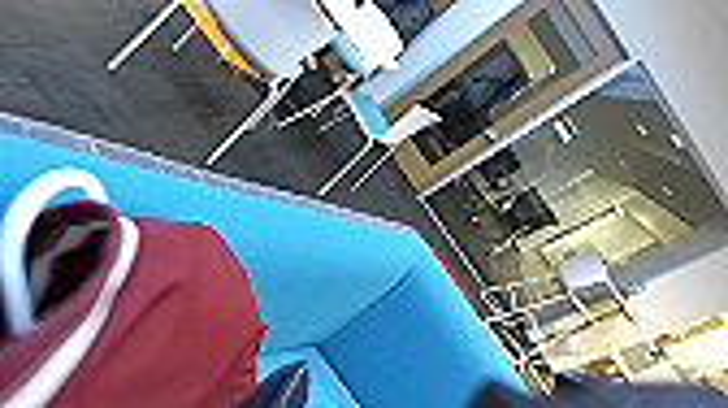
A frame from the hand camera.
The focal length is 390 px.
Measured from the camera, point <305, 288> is 0.60 m away.
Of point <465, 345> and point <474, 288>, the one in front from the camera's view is point <465, 345>.
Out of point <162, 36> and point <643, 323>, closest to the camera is point <162, 36>.
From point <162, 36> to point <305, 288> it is 1.79 m.
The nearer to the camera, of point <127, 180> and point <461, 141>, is point <127, 180>.
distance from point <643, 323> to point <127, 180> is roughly 3.73 m
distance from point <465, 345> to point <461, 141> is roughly 2.82 m
